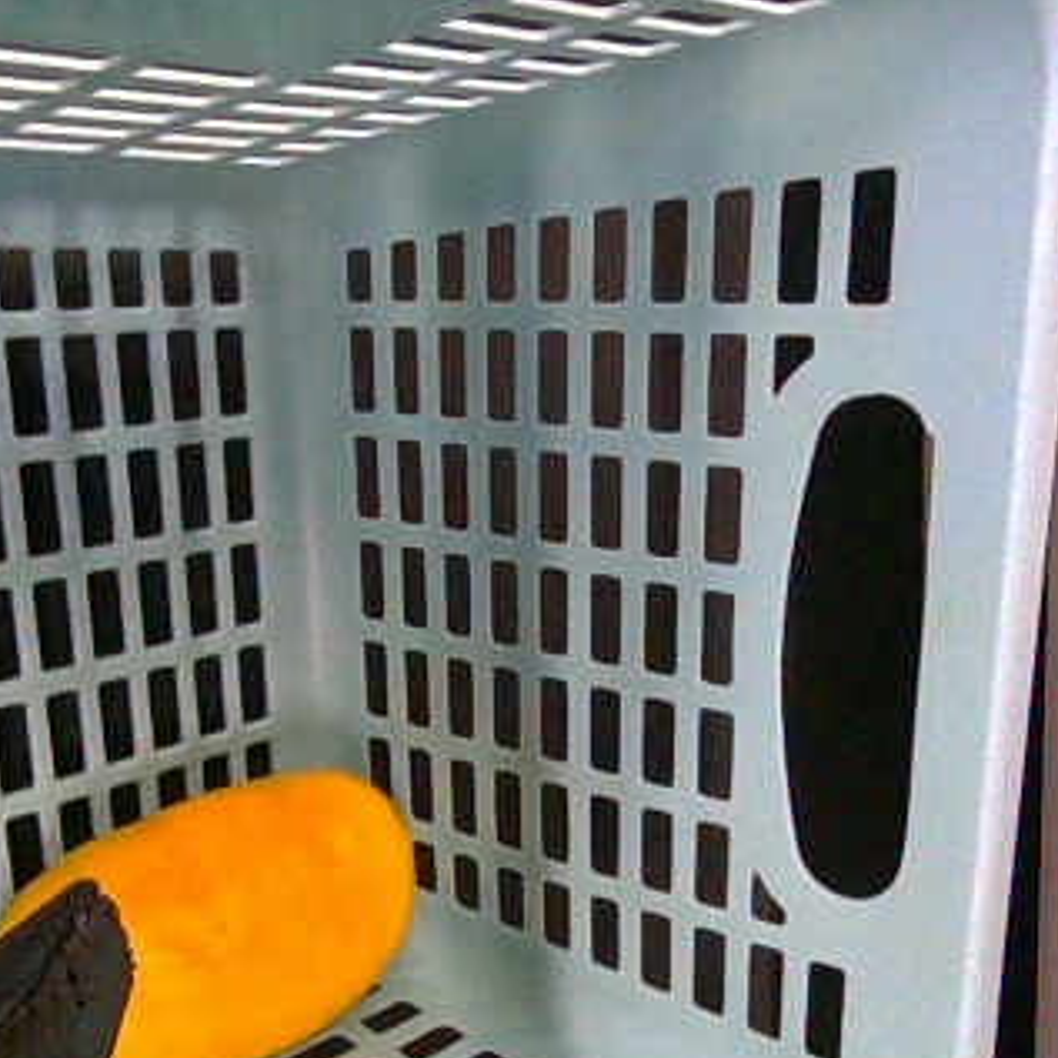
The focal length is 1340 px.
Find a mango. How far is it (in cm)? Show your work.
Location: (225, 922)
Opposite edges: (166, 810), (278, 1056)
Size in pixels = sqrt((278 - 166)**2 + (1056 - 810)**2) = 270 px
True size ~ 6.9 cm
Distance = focal length * true size / size in pixels = 1340 * 6.9 / 270 = 34.2 cm
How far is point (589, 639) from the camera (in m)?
0.323
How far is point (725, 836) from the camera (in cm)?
31.0
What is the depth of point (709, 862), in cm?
31.5
